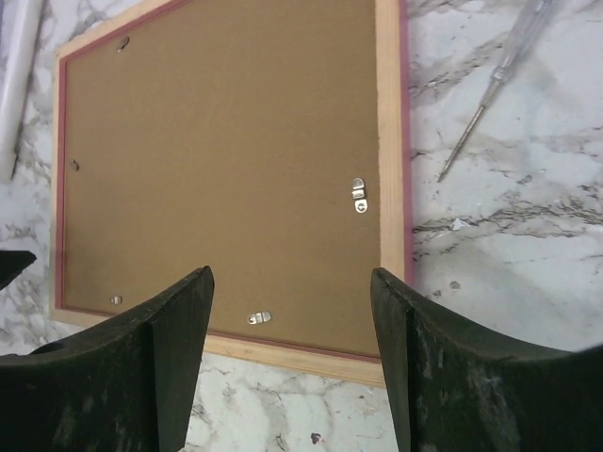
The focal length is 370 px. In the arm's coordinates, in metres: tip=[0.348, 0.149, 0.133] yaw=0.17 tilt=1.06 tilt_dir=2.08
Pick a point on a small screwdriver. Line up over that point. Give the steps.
Small screwdriver: pixel (530, 21)
Going straight down, the gripper lands at: (386, 271)
Gap right in the picture ~ 0.092 m
Gap up in the picture ~ 0.142 m
Picture right, in the arm's axes = (cos(yaw), sin(yaw)) = (cos(0.17), sin(0.17)) = (0.986, 0.169)
Picture up, in the arm's axes = (-sin(yaw), cos(yaw)) = (-0.169, 0.986)
Move = gap right * picture right + gap up * picture up = 0.092 * (0.986, 0.169) + 0.142 * (-0.169, 0.986) = (0.067, 0.156) m
New position = tip + move = (0.348, 0.149) + (0.067, 0.156) = (0.415, 0.305) m
Distance to move = sqrt(0.067**2 + 0.156**2) = 0.170 m
Already lined up (within 0.02 m)? 0.170 >= 0.02, so no
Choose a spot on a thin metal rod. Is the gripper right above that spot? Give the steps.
Thin metal rod: pixel (482, 107)
Going straight down, the gripper lands at: (386, 271)
Gap right in the picture ~ 0.065 m
Gap up in the picture ~ 0.098 m
Picture right, in the arm's axes = (cos(yaw), sin(yaw)) = (cos(0.17), sin(0.17)) = (0.986, 0.169)
Picture up, in the arm's axes = (-sin(yaw), cos(yaw)) = (-0.169, 0.986)
Move = gap right * picture right + gap up * picture up = 0.065 * (0.986, 0.169) + 0.098 * (-0.169, 0.986) = (0.048, 0.108) m
New position = tip + move = (0.348, 0.149) + (0.048, 0.108) = (0.396, 0.257) m
Distance to move = sqrt(0.048**2 + 0.108**2) = 0.118 m
Lined up (within 0.02 m)? 0.118 >= 0.02, so no
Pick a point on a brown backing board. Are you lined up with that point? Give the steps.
Brown backing board: pixel (256, 134)
Going straight down, the gripper lands at: (386, 271)
Gap right in the picture ~ -0.101 m
Gap up in the picture ~ 0.112 m
Picture right, in the arm's axes = (cos(yaw), sin(yaw)) = (cos(0.17), sin(0.17)) = (0.986, 0.169)
Picture up, in the arm's axes = (-sin(yaw), cos(yaw)) = (-0.169, 0.986)
Move = gap right * picture right + gap up * picture up = -0.101 * (0.986, 0.169) + 0.112 * (-0.169, 0.986) = (-0.119, 0.093) m
New position = tip + move = (0.348, 0.149) + (-0.119, 0.093) = (0.229, 0.242) m
Distance to move = sqrt((-0.119)**2 + 0.093**2) = 0.151 m
Lined up (within 0.02 m)? 0.151 >= 0.02, so no
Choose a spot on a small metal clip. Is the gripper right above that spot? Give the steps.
Small metal clip: pixel (260, 317)
Going straight down, the gripper lands at: (386, 271)
Gap right in the picture ~ -0.105 m
Gap up in the picture ~ -0.036 m
Picture right, in the arm's axes = (cos(yaw), sin(yaw)) = (cos(0.17), sin(0.17)) = (0.986, 0.169)
Picture up, in the arm's axes = (-sin(yaw), cos(yaw)) = (-0.169, 0.986)
Move = gap right * picture right + gap up * picture up = -0.105 * (0.986, 0.169) + (-0.036) * (-0.169, 0.986) = (-0.097, -0.053) m
New position = tip + move = (0.348, 0.149) + (-0.097, -0.053) = (0.251, 0.096) m
Distance to move = sqrt((-0.097)**2 + (-0.053)**2) = 0.111 m
Lined up (within 0.02 m)? 0.111 >= 0.02, so no
